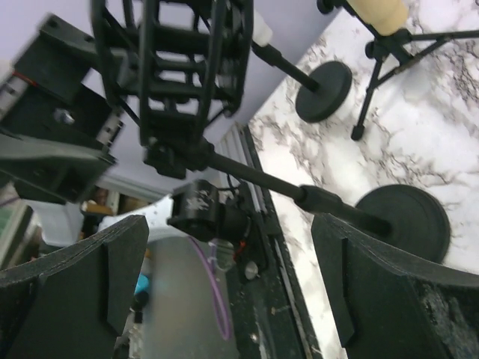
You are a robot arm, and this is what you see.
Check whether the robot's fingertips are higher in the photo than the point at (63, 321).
Yes.

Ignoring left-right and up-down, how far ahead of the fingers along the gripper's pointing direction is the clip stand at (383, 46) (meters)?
0.258 m.

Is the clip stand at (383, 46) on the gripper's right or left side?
Right.

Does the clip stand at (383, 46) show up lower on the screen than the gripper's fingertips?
No.

